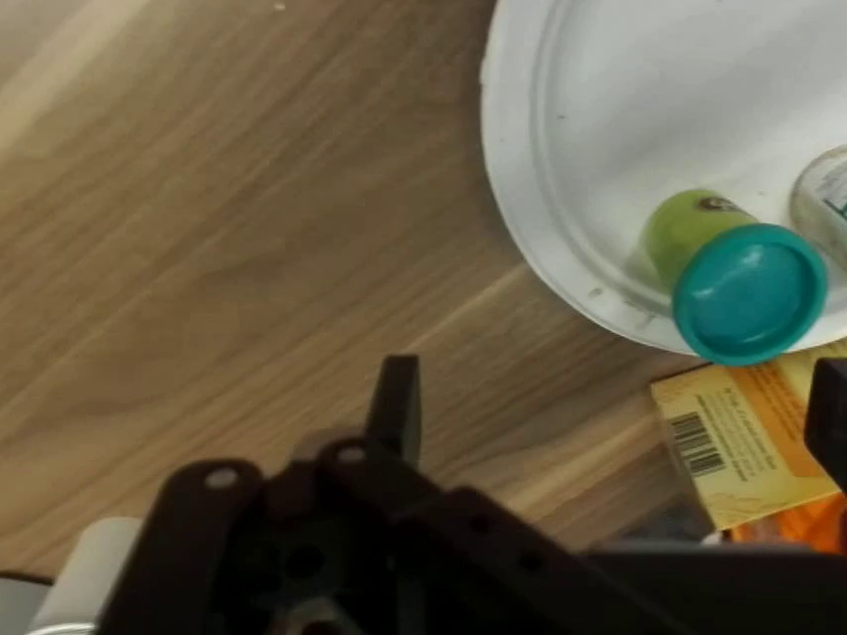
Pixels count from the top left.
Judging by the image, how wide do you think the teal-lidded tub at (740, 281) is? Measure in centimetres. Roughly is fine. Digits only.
5

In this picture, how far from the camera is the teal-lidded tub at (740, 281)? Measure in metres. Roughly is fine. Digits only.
0.24

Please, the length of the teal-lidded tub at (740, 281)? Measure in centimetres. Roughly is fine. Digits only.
7

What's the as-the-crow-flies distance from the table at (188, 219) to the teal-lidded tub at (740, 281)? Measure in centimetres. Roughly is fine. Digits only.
19

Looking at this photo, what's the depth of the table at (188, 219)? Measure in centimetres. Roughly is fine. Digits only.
26

